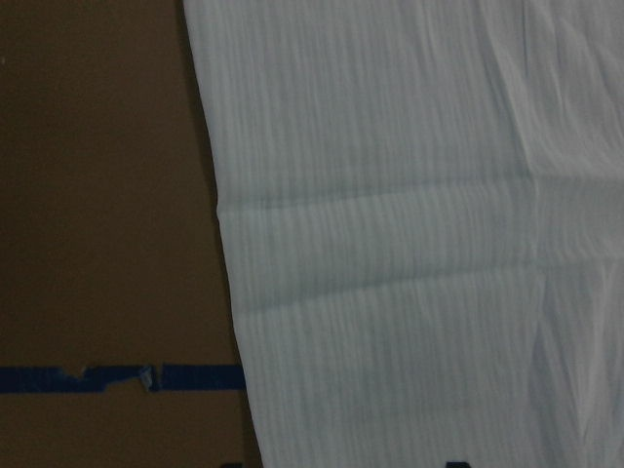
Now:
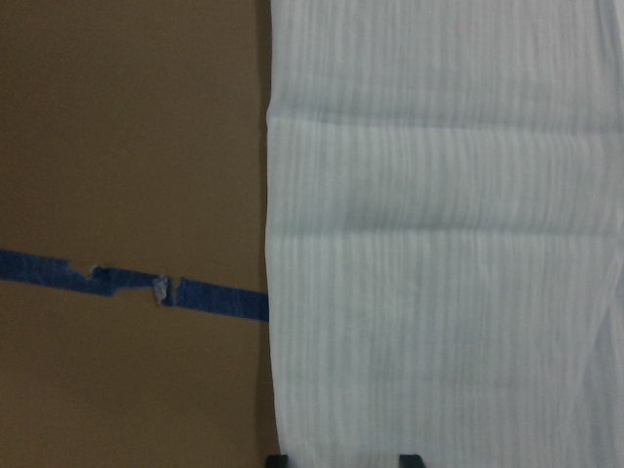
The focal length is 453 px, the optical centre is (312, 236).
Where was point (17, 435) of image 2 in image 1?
out of view
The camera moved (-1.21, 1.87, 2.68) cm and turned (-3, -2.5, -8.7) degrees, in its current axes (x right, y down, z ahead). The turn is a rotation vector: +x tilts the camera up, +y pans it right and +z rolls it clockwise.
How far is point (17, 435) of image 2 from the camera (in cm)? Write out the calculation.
In image 1: out of view, so can't triangulate
Depth by eye ≈ 15.4 cm
